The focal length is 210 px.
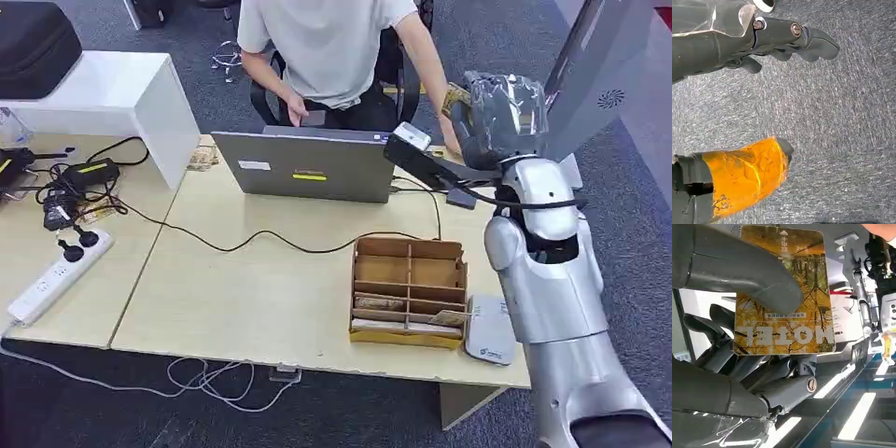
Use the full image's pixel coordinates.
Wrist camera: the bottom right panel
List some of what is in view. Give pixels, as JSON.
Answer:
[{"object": "yellow-brown hotel card", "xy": [789, 327]}]

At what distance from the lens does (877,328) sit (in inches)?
77.43

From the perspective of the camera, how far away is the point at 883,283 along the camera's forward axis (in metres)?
1.803

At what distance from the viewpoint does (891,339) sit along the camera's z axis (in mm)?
1876

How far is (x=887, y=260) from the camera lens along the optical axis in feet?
6.138

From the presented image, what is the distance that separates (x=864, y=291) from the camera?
1.983 meters

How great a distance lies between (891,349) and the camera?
6.151 ft
